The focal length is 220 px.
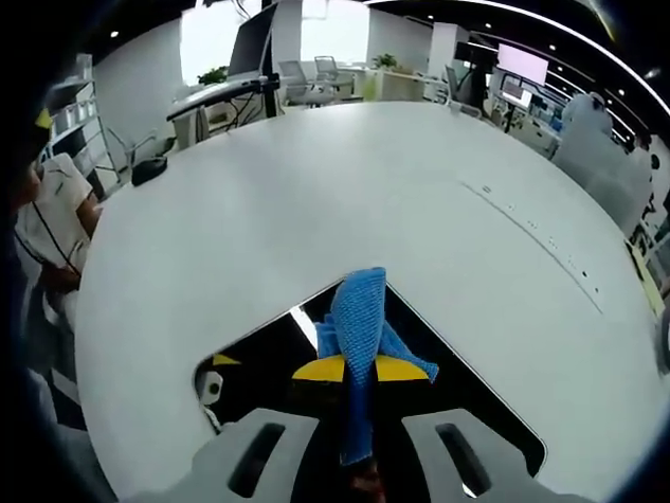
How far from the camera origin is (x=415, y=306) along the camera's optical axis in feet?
0.50

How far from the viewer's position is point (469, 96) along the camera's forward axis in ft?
4.41

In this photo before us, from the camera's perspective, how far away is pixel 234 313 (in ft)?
0.49

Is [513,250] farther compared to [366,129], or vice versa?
[366,129]

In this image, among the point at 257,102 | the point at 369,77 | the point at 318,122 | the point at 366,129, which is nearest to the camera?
the point at 366,129

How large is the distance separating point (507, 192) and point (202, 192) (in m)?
0.46

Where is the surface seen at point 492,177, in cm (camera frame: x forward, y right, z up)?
(29.7, 26.7, 13.0)

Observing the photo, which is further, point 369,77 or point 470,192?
point 369,77

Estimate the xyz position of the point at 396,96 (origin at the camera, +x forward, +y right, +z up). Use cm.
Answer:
(298.3, 98.0, 260.4)

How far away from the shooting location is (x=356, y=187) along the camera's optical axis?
25.2 centimetres

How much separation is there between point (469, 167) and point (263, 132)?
0.40 m

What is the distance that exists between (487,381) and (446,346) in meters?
0.04

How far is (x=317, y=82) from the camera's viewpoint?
9.383ft

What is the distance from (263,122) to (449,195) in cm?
45.8

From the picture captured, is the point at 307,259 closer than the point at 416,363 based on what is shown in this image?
No

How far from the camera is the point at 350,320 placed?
0.11 m

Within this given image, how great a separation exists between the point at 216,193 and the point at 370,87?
3.90 m

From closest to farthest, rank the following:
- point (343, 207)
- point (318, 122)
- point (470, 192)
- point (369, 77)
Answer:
point (343, 207) < point (470, 192) < point (318, 122) < point (369, 77)

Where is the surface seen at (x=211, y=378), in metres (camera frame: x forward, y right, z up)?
(0.114, -0.084, -0.083)

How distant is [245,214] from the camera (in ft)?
0.74

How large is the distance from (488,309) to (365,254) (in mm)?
116

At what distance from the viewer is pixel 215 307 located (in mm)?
154

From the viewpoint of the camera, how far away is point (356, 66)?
10.639ft
